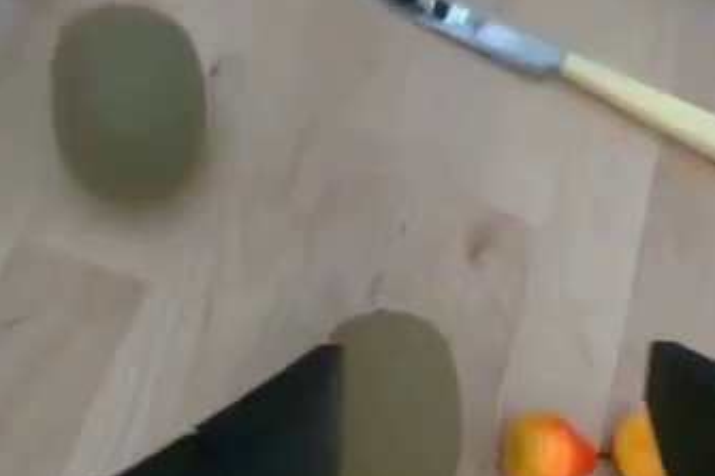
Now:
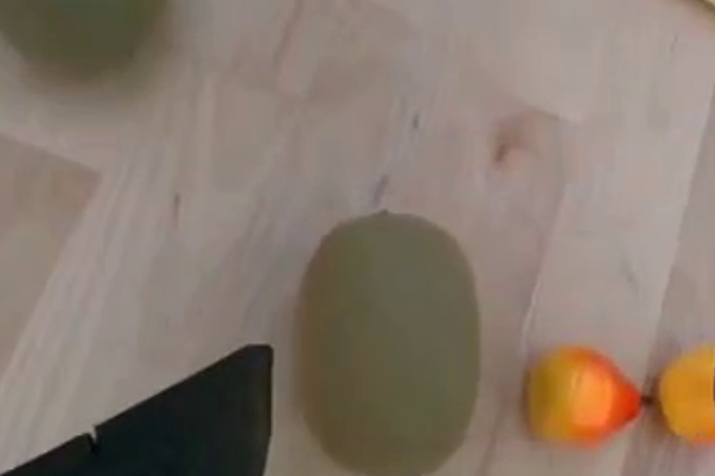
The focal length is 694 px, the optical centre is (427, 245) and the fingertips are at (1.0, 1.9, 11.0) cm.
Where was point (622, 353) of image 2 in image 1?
[581, 418]
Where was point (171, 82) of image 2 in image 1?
[205, 206]
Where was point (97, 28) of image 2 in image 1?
[152, 170]
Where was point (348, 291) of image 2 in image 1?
[354, 375]
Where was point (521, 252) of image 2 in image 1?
[494, 338]
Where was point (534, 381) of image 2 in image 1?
[508, 443]
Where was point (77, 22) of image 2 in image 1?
[137, 165]
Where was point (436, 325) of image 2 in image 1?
[424, 401]
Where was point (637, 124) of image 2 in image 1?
[586, 224]
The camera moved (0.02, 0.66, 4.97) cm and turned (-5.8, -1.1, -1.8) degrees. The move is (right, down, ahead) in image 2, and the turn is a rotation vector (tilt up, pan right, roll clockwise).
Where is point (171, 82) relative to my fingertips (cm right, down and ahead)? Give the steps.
Same point in image 1: (205, 206)
Lens distortion: small
With the camera's turn undone = (205, 206) rotated by (5.8, 1.1, 1.8) degrees = (220, 129)
Parallax in x = 220 - 171 = 49 px
Pixels from centre = 220 - 427 = -207 px
Depth = (focal length * move right - pixels from centre * move ahead) / parallax = (694 * 0.02 - (-207) * 4.97) / 49 = (13.88 - (-1028.79)) / 49 = 1042.67 / 49 = 21.3 cm
Right of the camera = (x - centre x) * depth / focal length = (171 - 427) * 21.3 / 694 = -7.9 cm
Down from the camera = (y - centre y) * depth / focal length = (82 - 245) * 21.3 / 694 = -5.0 cm
From the fingertips = (right, down, depth) - fingertips = (-7.9, -5.0, 21.3) - (1.0, 1.9, 11.0) = (-8.9, -6.9, 10.3) cm
Between the fingers? no
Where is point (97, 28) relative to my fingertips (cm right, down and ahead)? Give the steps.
Same point in image 1: (152, 170)
Lens distortion: small
With the camera's turn undone = (152, 170) rotated by (5.8, 1.1, 1.8) degrees = (166, 90)
Parallax in x = 166 - 97 = 69 px
Pixels from centre = 166 - 427 = -261 px
Depth = (focal length * move right - pixels from centre * move ahead) / parallax = (694 * 0.02 - (-261) * 4.97) / 69 = (13.88 - (-1297.17)) / 69 = 1311.05 / 69 = 19.0 cm
Right of the camera = (x - centre x) * depth / focal length = (97 - 427) * 19.0 / 694 = -9.0 cm
Down from the camera = (y - centre y) * depth / focal length = (28 - 245) * 19.0 / 694 = -5.9 cm
From the fingertips = (right, down, depth) - fingertips = (-9.0, -5.9, 19.0) - (1.0, 1.9, 11.0) = (-10.0, -7.8, 8.0) cm
Between the fingers? no
